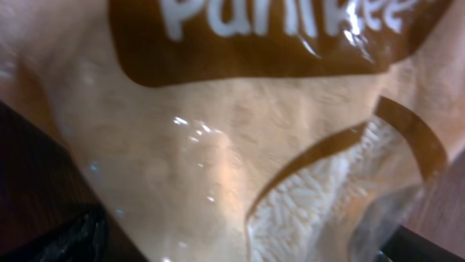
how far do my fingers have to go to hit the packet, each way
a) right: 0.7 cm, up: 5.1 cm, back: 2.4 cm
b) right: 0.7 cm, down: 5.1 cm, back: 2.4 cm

a)

